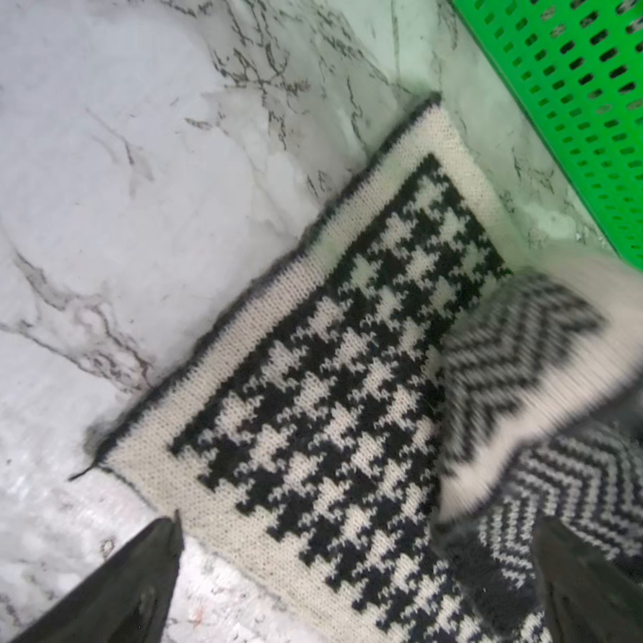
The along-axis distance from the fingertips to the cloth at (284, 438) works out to 55 millimeters.
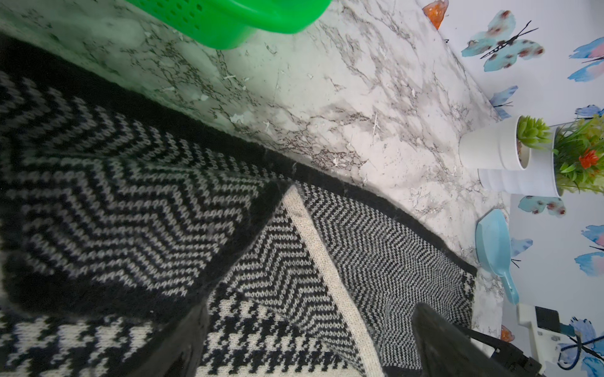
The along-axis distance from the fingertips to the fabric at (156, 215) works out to 56 millimeters.
